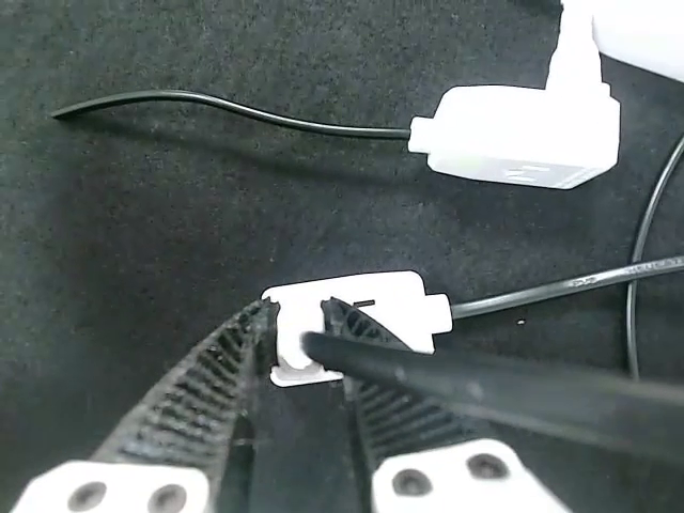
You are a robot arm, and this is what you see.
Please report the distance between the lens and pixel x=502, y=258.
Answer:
approximately 6.2 in
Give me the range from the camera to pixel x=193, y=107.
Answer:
approximately 6.8 in
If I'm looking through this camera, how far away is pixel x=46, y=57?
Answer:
approximately 7.1 in
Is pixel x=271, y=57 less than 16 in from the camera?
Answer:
yes
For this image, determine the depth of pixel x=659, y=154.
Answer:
approximately 6.2 in
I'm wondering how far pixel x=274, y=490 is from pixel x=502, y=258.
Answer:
approximately 4.1 in
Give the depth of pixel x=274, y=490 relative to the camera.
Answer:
approximately 6.1 in
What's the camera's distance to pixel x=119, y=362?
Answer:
approximately 6.5 in
